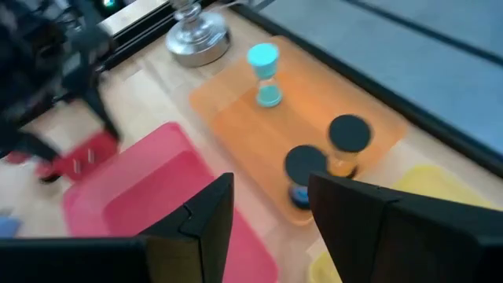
Robot gripper question: is the teal cap at pixel (264, 52) more than 50 cm from the fingertips in a straight line? (yes/no)
no
Is the direct distance between the orange tray at pixel (259, 132) and the gripper's fingertips at most 24 cm? (yes/no)
no
